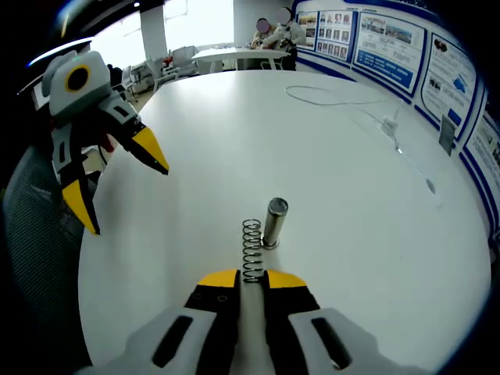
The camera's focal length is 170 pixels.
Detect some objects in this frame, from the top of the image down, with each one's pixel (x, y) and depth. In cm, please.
white table: [212, 55]; 130.9 cm
gray office chair: [265, 65]; 167.1 cm
gray office chair: [182, 66]; 202.0 cm
gray office chair: [158, 75]; 153.1 cm
metal cylinder rod: [277, 208]; 9.1 cm

